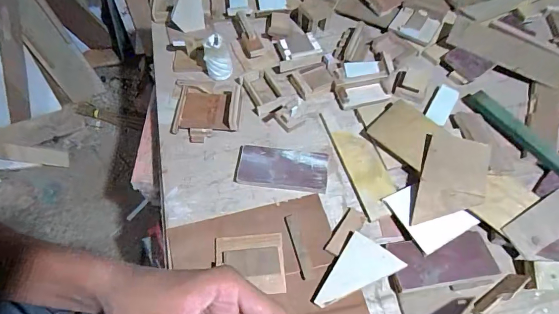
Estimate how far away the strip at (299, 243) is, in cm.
72.1
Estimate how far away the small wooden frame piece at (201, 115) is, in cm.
87.7
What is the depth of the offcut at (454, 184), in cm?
75.2
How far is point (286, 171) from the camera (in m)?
0.798
